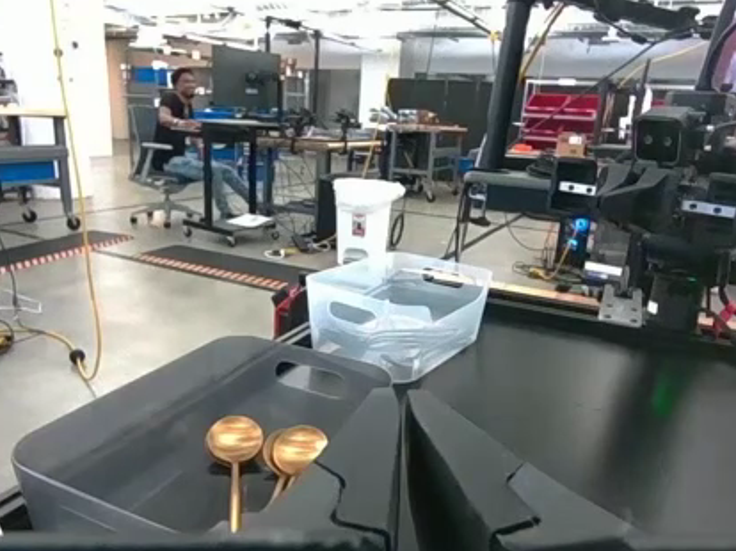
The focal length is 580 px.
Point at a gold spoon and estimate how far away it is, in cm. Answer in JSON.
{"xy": [299, 443], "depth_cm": 39.3}
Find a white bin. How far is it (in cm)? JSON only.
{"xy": [367, 319], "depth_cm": 54.7}
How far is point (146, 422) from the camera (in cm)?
36.4
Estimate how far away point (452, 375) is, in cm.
57.3
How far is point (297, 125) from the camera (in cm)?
481.2
